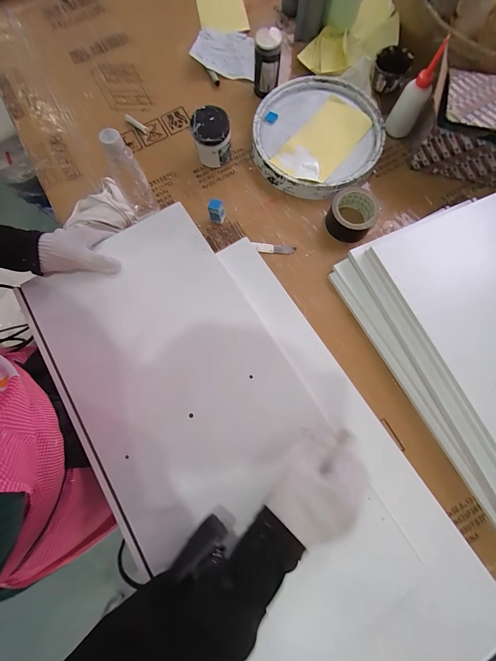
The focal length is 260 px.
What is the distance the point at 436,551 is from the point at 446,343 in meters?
0.426

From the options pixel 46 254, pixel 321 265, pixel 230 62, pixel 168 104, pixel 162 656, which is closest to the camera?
pixel 162 656

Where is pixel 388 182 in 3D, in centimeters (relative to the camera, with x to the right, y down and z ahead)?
(31.9, -33.6, 59.2)

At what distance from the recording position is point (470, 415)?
0.455m

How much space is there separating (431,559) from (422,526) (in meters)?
0.035

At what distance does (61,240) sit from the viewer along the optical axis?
0.379 meters

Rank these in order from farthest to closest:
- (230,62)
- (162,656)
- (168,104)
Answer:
1. (168,104)
2. (230,62)
3. (162,656)

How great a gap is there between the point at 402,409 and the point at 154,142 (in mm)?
826

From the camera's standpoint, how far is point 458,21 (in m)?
0.486

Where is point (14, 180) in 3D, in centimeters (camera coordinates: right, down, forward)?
(-91.4, -58.9, 102.4)

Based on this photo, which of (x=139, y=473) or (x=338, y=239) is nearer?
(x=139, y=473)

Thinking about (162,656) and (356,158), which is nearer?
(162,656)

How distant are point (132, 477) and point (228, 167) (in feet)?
2.050

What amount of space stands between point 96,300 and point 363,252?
47.4 centimetres

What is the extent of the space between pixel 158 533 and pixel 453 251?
70.8 cm

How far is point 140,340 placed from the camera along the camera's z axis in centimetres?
37.1

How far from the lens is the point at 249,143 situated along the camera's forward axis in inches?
23.81

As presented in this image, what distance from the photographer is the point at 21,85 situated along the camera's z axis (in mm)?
687

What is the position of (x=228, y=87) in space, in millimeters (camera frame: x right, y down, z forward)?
(-50, -607, 653)

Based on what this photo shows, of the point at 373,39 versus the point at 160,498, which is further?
the point at 373,39

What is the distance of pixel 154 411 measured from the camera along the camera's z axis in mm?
350

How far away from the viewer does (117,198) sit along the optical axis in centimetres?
56.0

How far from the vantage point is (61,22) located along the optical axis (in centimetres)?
73.8
